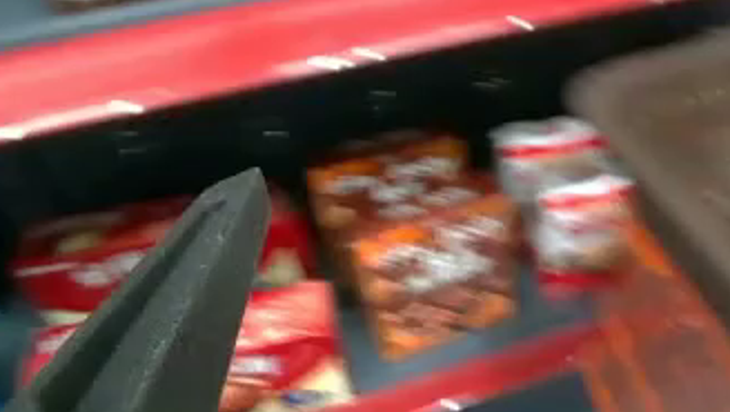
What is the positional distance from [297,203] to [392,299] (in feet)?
0.509

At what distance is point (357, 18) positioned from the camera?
1.264 ft

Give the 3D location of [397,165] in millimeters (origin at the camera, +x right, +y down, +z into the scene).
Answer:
(30, -34, 620)

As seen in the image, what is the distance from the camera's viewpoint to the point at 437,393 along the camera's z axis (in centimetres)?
65.1

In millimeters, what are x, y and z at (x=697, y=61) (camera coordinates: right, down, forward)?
(190, -84, 394)

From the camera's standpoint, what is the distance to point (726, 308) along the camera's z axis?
12.56 inches

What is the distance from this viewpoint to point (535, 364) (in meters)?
0.654

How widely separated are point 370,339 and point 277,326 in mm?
113

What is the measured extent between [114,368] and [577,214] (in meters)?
0.535

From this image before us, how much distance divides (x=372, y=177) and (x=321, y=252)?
0.101m

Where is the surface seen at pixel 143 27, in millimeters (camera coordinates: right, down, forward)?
(-104, -86, 381)

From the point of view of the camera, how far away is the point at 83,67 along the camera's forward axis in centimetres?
38.2

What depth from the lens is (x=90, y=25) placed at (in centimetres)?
38.0

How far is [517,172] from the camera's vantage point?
1.960ft

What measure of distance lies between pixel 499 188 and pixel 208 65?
29.2 cm

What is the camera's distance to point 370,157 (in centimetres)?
63.0

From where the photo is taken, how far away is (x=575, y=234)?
0.598 meters

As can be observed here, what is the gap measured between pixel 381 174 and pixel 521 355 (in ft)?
0.681
